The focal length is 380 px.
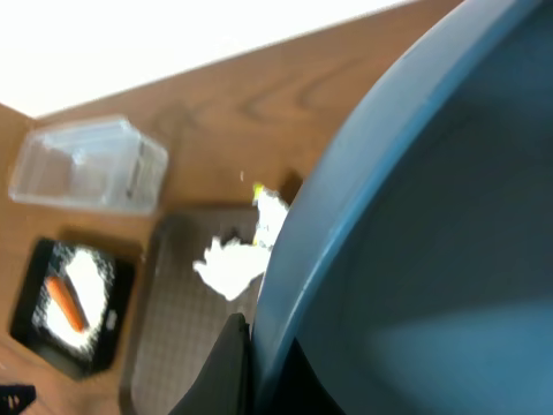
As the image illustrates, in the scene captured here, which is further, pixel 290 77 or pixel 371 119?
pixel 290 77

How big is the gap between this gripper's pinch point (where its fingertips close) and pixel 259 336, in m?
0.024

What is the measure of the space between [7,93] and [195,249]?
2.206 ft

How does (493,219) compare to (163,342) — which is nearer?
(493,219)

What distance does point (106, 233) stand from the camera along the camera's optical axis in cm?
62.5

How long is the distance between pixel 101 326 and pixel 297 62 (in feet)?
1.526

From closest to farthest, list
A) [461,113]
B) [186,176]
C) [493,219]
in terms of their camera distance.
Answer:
[461,113], [493,219], [186,176]

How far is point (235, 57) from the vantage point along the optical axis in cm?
57.1

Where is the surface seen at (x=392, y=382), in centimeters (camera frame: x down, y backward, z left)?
(6.0, -13.3, -4.0)

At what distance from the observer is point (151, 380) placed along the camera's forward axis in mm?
492

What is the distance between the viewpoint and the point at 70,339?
59.7 cm

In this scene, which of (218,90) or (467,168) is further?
(218,90)

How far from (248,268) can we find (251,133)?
191mm

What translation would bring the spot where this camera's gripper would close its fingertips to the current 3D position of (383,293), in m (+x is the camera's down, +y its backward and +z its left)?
(-0.007, -0.028, -0.042)

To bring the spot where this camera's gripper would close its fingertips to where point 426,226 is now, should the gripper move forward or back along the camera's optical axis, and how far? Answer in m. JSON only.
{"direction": "forward", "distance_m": 0.023}

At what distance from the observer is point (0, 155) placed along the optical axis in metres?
0.883

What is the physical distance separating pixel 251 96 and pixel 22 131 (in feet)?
2.423

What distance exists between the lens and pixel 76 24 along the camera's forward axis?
547 millimetres

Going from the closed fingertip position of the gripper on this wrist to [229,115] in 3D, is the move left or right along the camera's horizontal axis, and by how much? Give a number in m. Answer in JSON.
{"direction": "left", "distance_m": 0.061}

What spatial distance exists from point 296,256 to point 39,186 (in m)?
0.779

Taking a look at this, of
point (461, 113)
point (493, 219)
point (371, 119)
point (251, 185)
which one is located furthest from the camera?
point (251, 185)

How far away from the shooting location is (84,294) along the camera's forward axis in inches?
23.89

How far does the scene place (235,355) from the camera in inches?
2.69

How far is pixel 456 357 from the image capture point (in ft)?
0.455

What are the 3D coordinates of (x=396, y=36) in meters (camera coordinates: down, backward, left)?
(-0.197, -0.440, -0.137)

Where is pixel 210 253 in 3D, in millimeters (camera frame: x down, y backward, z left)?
(57, -461, 83)

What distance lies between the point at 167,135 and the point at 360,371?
55.4 centimetres
